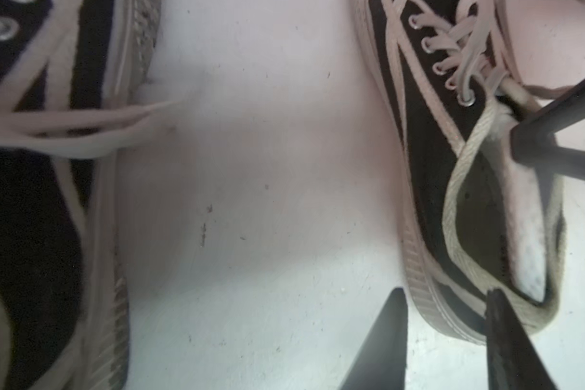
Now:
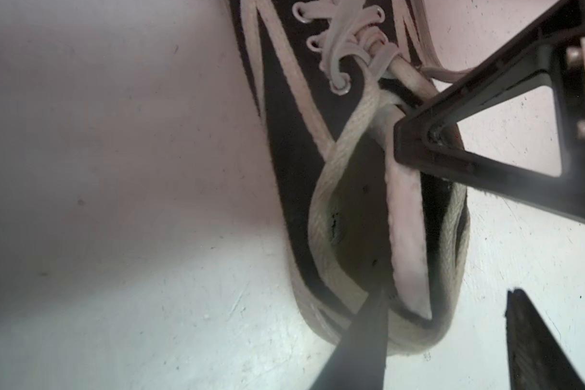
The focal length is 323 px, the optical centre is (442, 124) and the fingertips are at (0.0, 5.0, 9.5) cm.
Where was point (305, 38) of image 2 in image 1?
[432, 64]
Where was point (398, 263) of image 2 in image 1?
[518, 243]
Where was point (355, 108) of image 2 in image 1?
[480, 116]
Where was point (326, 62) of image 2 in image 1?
[460, 81]
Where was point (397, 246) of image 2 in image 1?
[518, 228]
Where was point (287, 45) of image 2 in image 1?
[421, 70]
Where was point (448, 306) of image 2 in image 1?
[555, 293]
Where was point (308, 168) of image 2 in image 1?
[444, 162]
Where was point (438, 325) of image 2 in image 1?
[549, 307]
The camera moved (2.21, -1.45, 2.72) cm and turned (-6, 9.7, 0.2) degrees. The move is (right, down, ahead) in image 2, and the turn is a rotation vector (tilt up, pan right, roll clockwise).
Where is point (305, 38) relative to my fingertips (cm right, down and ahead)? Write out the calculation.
Same point in image 1: (432, 64)
Lens distortion: small
With the camera's turn undone = (432, 64) rotated by (6, -9.7, -0.2) degrees = (375, 27)
Disparity in x = 375 - 305 = 70 px
Pixels from centre = 375 - 442 = -67 px
Depth = (focal length × move right - pixels from centre × move ahead) / disparity = (323 × 2.21 - (-67) × 2.72) / 70 = (713.83 - (-182.24)) / 70 = 896.07 / 70 = 12.8 cm
Right of the camera ≈ -5.4 cm
Down from the camera ≈ -3.2 cm
Offset = (right, down, depth) - fingertips = (-5.4, -3.2, 12.8) - (0.0, 5.0, 9.5) = (-5.4, -8.2, 3.3) cm
Between the fingers? no
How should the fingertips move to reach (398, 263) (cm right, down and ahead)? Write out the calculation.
Same point in image 1: (518, 243)
Lens distortion: small
With the camera's turn undone = (518, 243) rotated by (6, -9.7, -0.2) degrees = (461, 203)
Disparity in x = 461 - 398 = 63 px
Pixels from centre = 461 - 442 = 19 px
Depth = (focal length × move right - pixels from centre × move ahead) / disparity = (323 × 2.21 - 19 × 2.72) / 63 = (713.83 - 51.68) / 63 = 662.15 / 63 = 10.5 cm
Right of the camera ≈ -1.4 cm
Down from the camera ≈ 4.2 cm
Offset = (right, down, depth) - fingertips = (-1.4, 4.2, 10.5) - (0.0, 5.0, 9.5) = (-1.4, -0.8, 1.0) cm
Between the fingers? maybe
